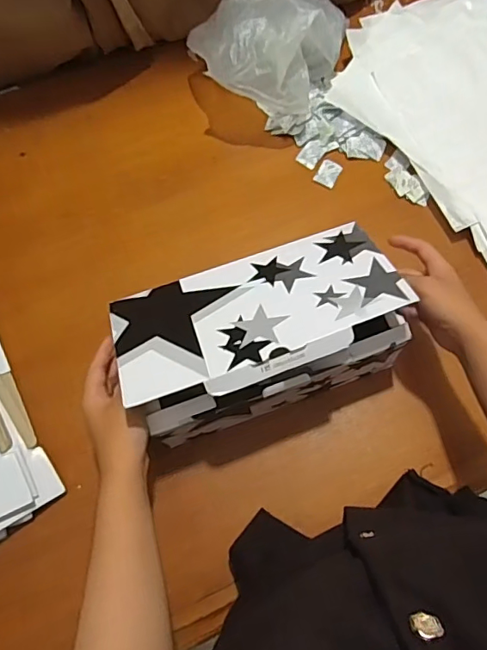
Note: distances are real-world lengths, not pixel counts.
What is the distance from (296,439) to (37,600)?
0.32m

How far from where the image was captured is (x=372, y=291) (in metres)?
0.46

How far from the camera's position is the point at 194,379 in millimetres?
437

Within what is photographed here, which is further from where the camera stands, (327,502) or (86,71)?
(86,71)

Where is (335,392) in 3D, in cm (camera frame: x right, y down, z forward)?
(11.0, 7.9, 57.5)

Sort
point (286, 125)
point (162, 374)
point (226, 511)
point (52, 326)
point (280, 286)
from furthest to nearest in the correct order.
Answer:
point (286, 125)
point (52, 326)
point (226, 511)
point (280, 286)
point (162, 374)

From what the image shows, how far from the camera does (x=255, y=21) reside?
0.62 metres

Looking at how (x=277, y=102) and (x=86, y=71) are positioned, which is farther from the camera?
(x=86, y=71)

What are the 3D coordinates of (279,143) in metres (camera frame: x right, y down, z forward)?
(0.053, -0.256, 0.705)

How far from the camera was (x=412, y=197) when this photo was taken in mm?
655

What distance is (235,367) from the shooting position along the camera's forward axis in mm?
435

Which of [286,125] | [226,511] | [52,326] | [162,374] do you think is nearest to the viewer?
[162,374]

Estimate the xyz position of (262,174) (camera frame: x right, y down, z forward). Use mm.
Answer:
(29, -207, 692)

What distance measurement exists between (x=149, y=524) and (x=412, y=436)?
0.30 metres

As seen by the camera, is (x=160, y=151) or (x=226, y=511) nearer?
(x=226, y=511)

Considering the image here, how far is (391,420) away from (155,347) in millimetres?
282

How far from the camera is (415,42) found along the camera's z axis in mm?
706

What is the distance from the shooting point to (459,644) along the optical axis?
21.0 centimetres

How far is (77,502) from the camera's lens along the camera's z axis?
0.57 metres

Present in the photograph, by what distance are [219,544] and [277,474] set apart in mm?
96

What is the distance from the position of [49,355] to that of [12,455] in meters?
0.12

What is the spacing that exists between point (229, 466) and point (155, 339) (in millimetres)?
183

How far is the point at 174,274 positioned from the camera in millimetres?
654
